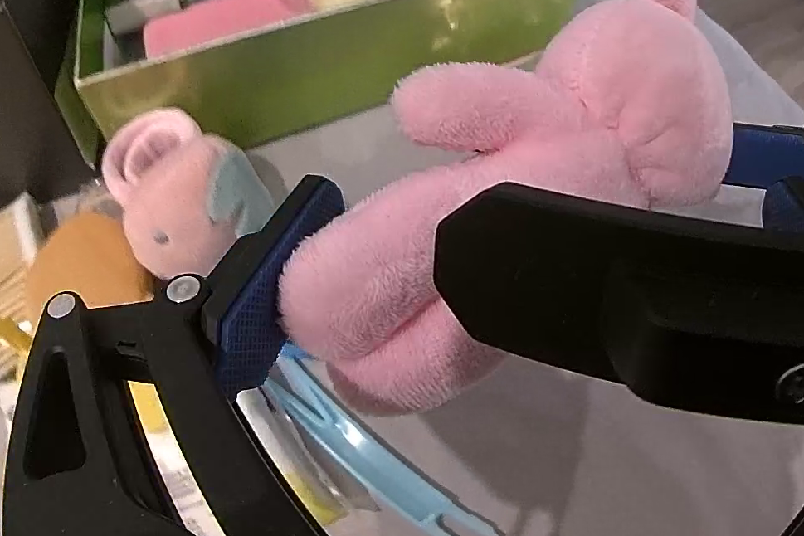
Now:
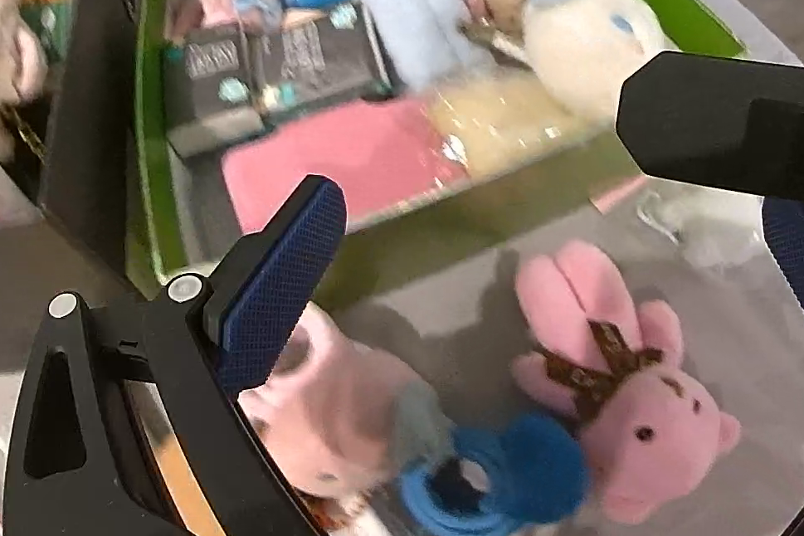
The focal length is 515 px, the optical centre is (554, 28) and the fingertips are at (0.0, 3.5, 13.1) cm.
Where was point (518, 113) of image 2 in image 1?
out of view
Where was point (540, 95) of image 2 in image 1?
out of view
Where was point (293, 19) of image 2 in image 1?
out of view
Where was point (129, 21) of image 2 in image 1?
out of view
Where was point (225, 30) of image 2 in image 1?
out of view
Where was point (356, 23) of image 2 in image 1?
out of view
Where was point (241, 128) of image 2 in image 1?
[162, 7]
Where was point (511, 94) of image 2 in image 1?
out of view
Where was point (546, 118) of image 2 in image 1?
out of view
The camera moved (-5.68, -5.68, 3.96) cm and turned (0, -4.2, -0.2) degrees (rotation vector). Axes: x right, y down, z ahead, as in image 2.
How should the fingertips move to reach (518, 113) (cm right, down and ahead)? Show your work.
Match in image 1: out of view, so can't triangulate
Estimated depth ≈ 21.7 cm
Right of the camera = (x - centre x) * depth / focal length = (518 - 554) * 21.7 / 515 = -1.5 cm
Down from the camera = (y - centre y) * depth / focal length = (113 - 28) * 21.7 / 515 = 3.6 cm
Offset = (right, down, depth) - fingertips = (-1.5, 3.6, 21.7) - (0.0, 3.5, 13.1) = (-1.5, 0.1, 8.6) cm
Is that point where the fingertips would close? no
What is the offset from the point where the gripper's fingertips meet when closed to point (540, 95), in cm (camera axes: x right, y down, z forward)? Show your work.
Match in image 1: out of view, so can't triangulate
Estimated depth ≈ 22.4 cm
Right of the camera = (x - centre x) * depth / focal length = (540 - 554) * 22.4 / 515 = -0.6 cm
Down from the camera = (y - centre y) * depth / focal length = (95 - 28) * 22.4 / 515 = 2.9 cm
Offset = (right, down, depth) - fingertips = (-0.6, 2.9, 22.4) - (0.0, 3.5, 13.1) = (-0.6, -0.6, 9.3) cm
Is that point where the fingertips would close? no
